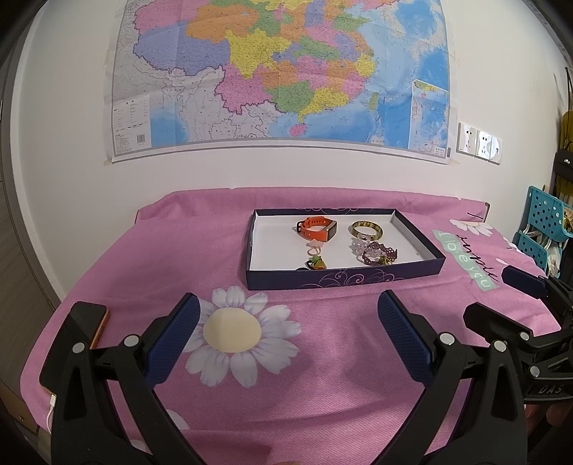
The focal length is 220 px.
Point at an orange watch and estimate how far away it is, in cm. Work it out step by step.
Position in the image: (325, 234)
Edge pixels: (297, 223), (335, 232)
Size in pixels = sqrt((335 - 297)^2 + (232 - 223)^2) = 39 px
True size ≈ 7.0 cm
Depth = focal length * true size / size in pixels = 220 * 7.0 / 39 = 39.5 cm
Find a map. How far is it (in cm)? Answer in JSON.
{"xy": [197, 73], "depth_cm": 37.0}
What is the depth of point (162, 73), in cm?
35.7
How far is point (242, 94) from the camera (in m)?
0.405
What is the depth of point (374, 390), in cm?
14.9
